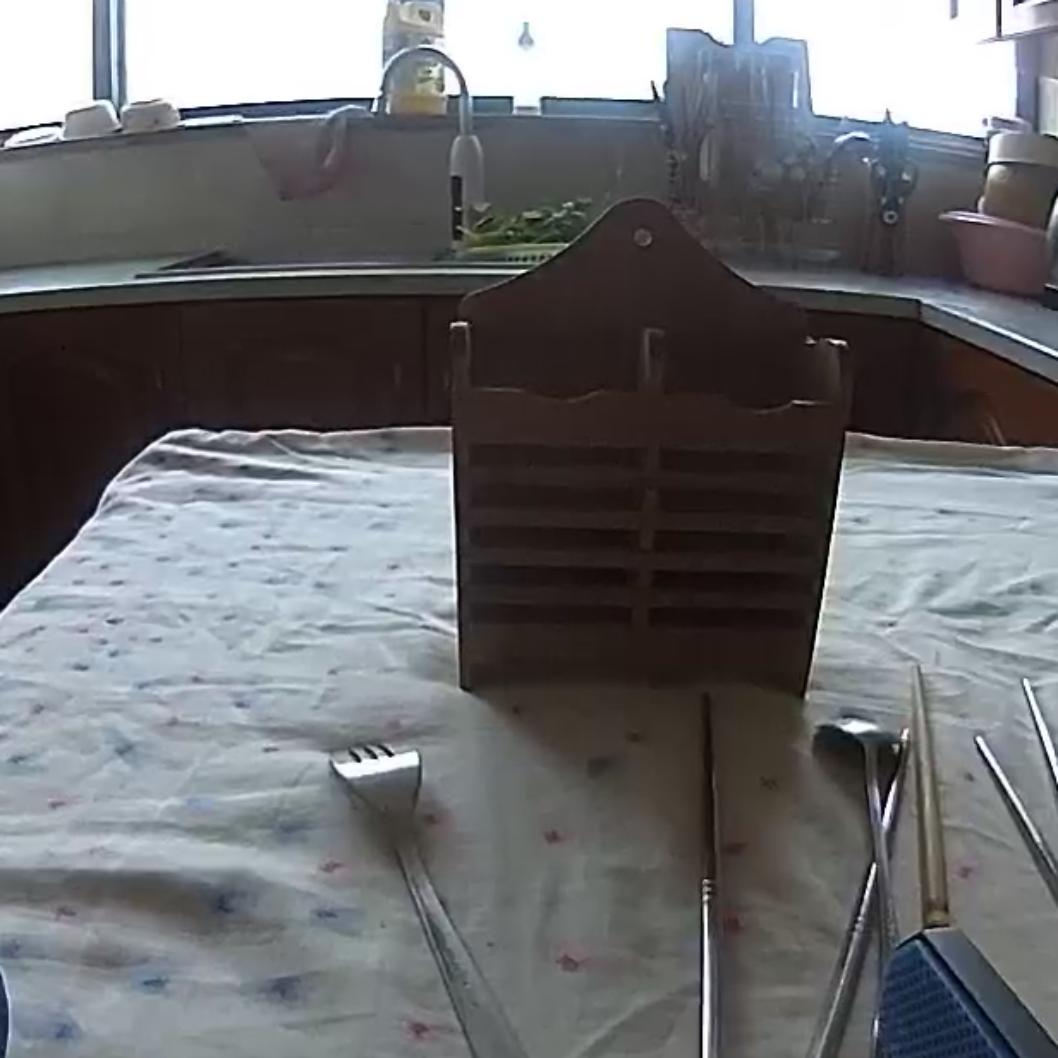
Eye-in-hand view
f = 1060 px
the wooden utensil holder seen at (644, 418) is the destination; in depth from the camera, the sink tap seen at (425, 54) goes closer
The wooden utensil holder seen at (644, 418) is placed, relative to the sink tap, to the right in this shot.
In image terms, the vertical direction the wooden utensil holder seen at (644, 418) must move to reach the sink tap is up.
